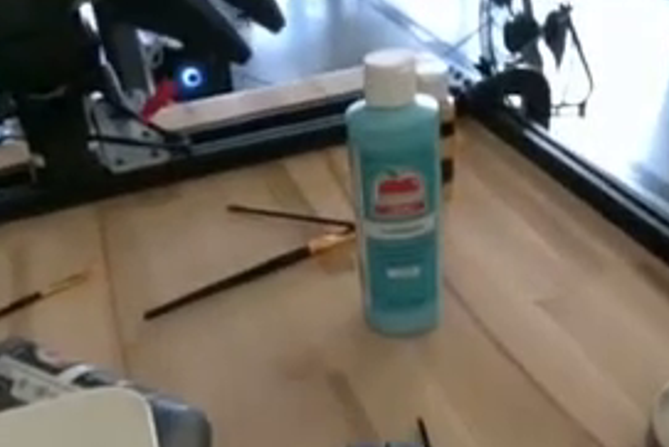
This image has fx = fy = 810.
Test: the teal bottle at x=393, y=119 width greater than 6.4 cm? no
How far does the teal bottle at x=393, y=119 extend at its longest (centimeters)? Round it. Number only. 16
